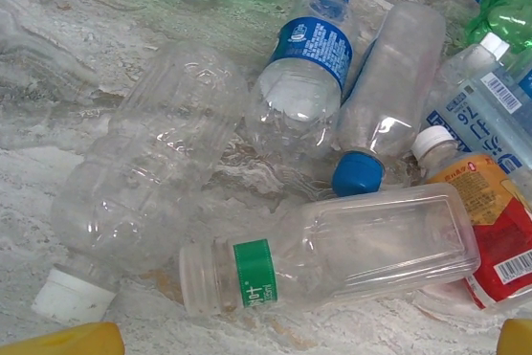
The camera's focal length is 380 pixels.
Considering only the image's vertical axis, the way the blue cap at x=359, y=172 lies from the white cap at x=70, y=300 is up.
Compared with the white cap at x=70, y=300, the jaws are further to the right in the image.
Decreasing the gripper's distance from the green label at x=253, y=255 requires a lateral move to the left.
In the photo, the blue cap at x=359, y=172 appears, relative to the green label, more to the right.
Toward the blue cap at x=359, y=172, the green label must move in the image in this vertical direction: up.
